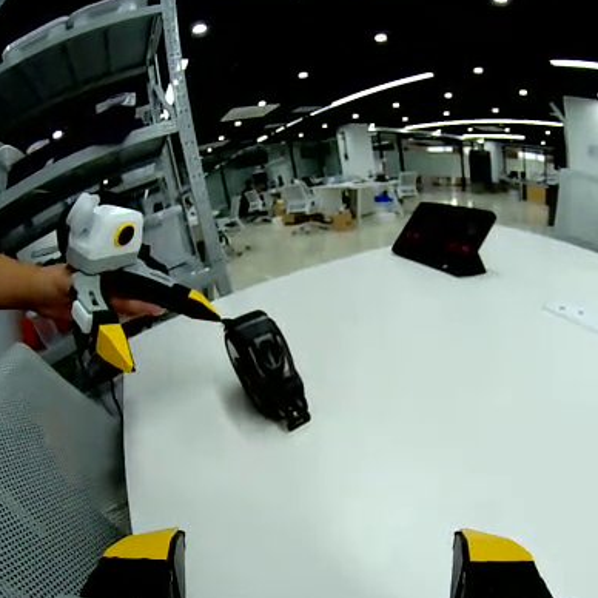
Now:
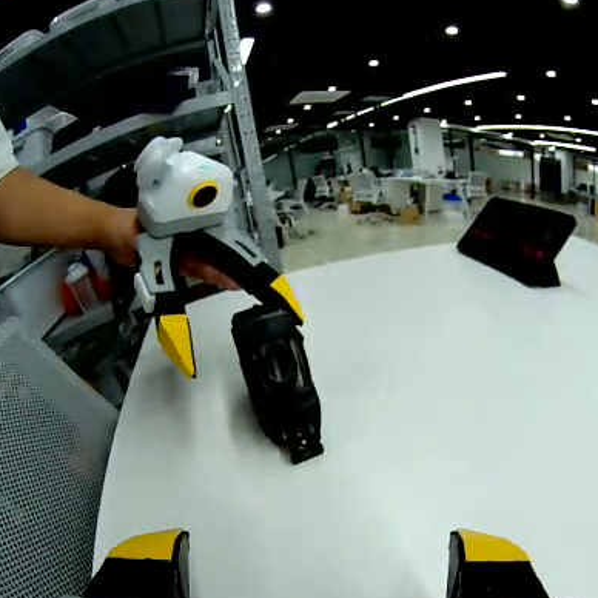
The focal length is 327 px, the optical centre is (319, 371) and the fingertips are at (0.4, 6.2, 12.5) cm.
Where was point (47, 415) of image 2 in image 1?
[58, 429]
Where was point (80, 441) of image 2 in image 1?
[92, 449]
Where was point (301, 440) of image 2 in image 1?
[292, 411]
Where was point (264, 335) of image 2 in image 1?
[257, 334]
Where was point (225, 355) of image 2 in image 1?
[209, 362]
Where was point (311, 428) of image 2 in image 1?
[298, 402]
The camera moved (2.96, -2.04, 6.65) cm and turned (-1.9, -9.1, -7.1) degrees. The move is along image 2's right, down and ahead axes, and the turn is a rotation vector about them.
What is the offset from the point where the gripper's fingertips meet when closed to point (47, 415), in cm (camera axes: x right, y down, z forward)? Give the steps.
In image 1: (58, 429)
Lens distortion: too large to triangulate
Estimated depth ≈ 21.0 cm
Right of the camera ≈ -23.8 cm
Down from the camera ≈ 3.9 cm
Offset = (right, down, depth) - fingertips = (-23.8, 3.9, 21.0) - (0.4, 6.2, 12.5) = (-24.2, -2.3, 8.5) cm
If I closed now, would that point be between the fingertips? no
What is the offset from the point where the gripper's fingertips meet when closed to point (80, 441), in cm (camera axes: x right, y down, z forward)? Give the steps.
In image 1: (92, 449)
Lens distortion: too large to triangulate
Estimated depth ≈ 23.6 cm
Right of the camera ≈ -21.8 cm
Down from the camera ≈ 6.4 cm
Offset = (right, down, depth) - fingertips = (-21.8, 6.4, 23.6) - (0.4, 6.2, 12.5) = (-22.2, 0.2, 11.1) cm
If I closed now, would that point be between the fingertips? no
